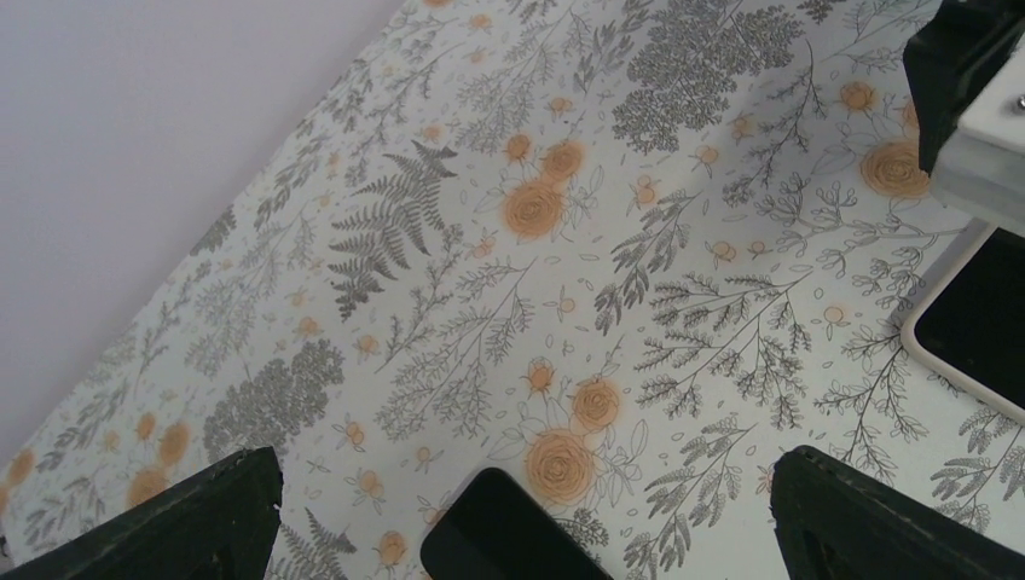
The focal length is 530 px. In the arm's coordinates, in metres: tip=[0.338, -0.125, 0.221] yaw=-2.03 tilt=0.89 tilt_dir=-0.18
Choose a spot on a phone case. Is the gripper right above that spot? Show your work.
Phone case: pixel (977, 389)
Going straight down, the gripper lands at: (655, 500)
Offset right in the picture ~ 0.154 m
Offset up in the picture ~ 0.045 m
Picture right, in the arm's axes = (cos(yaw), sin(yaw)) = (cos(-2.03), sin(-2.03)) = (-0.443, -0.896)
Picture up, in the arm's axes = (-sin(yaw), cos(yaw)) = (0.896, -0.443)
Move = offset right * picture right + offset up * picture up = 0.154 * (-0.443, -0.896) + 0.045 * (0.896, -0.443) = (-0.028, -0.158) m
Goal = tip + move = (0.338, -0.125) + (-0.028, -0.158) = (0.310, -0.283) m
Length of the move = sqrt((-0.028)**2 + (-0.158)**2) = 0.160 m
Lined up (within 0.02 m)? 0.160 >= 0.02, so no
